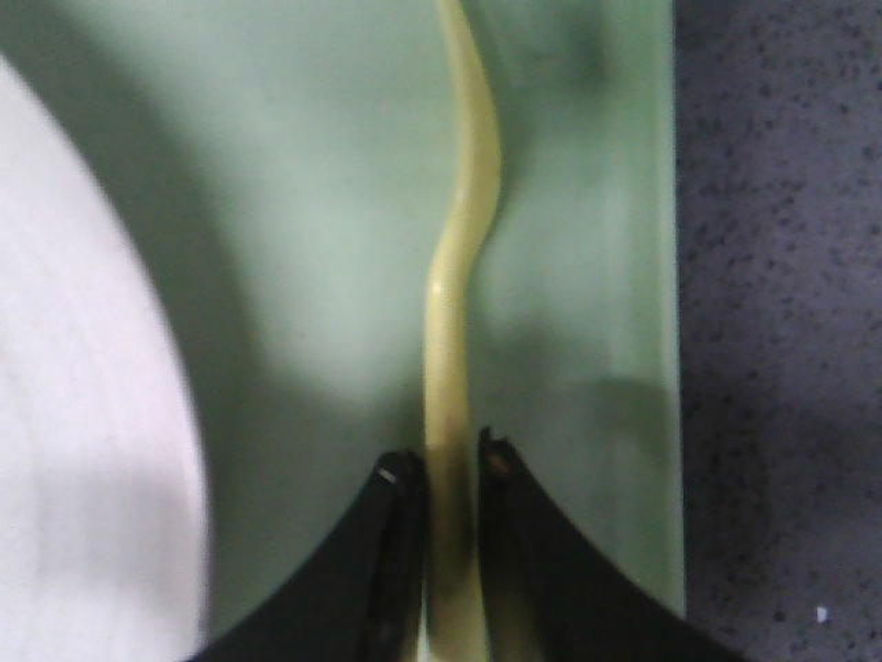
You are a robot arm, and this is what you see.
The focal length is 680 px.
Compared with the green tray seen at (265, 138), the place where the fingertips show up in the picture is lower.
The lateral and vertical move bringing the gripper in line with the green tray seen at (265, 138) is 3.5 cm left and 5.7 cm up.
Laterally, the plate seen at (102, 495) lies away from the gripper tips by 6.2 cm left.
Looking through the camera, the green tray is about 12.6 cm away.
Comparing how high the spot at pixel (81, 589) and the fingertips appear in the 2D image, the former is lower.
